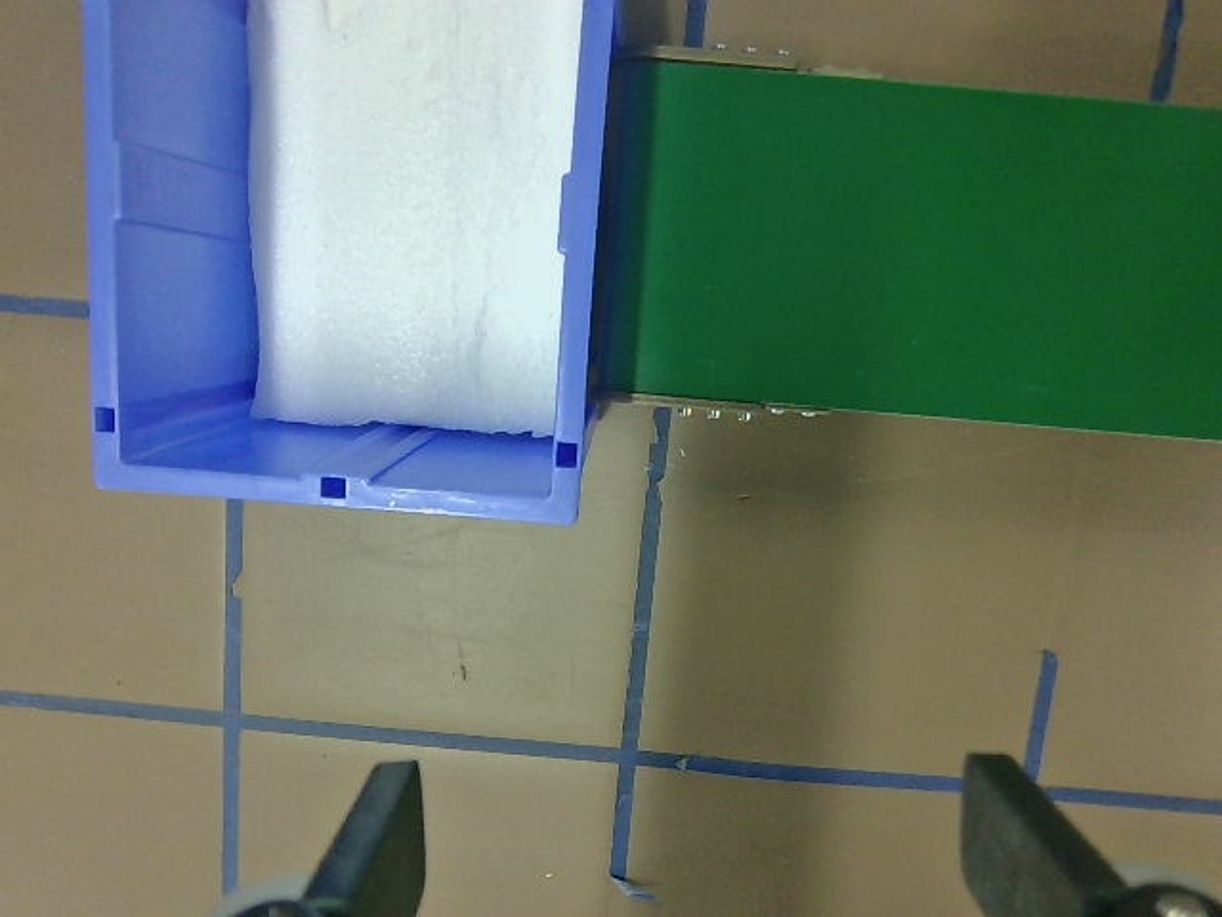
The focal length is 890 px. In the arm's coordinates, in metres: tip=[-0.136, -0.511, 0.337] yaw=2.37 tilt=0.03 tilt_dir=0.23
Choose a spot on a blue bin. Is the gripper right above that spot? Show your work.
Blue bin: at (172, 285)
Where the gripper would land: (651, 480)
Error right in the image ≈ -0.212 m
Error up in the image ≈ 0.108 m
Image right, in the arm's axes = (cos(yaw), sin(yaw)) = (cos(2.37), sin(2.37)) = (-0.717, 0.697)
Image up, in the arm's axes = (-sin(yaw), cos(yaw)) = (-0.697, -0.717)
Move = error right · image right + error up · image up = -0.212 · (-0.717, 0.697) + 0.108 · (-0.697, -0.717) = (0.077, -0.225) m
New position = tip + move = (-0.136, -0.511) + (0.077, -0.225) = (-0.059, -0.736) m
Distance to move = √(0.077² + (-0.225)²) = 0.238 m
Lined up (within 0.02 m)? 0.238 ≥ 0.02, so no
